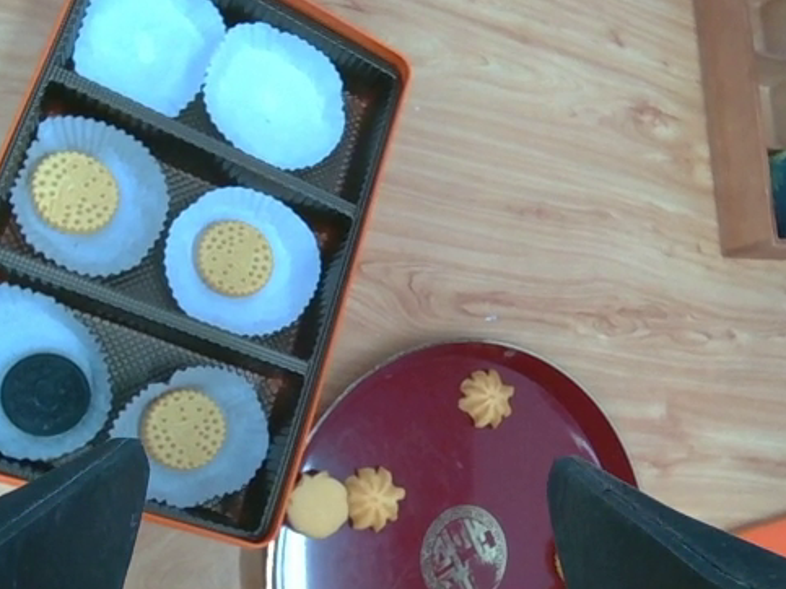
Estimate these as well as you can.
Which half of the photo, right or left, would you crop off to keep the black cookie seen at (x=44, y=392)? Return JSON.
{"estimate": "right"}

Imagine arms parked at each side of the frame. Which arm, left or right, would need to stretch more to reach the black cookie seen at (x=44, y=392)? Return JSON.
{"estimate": "right"}

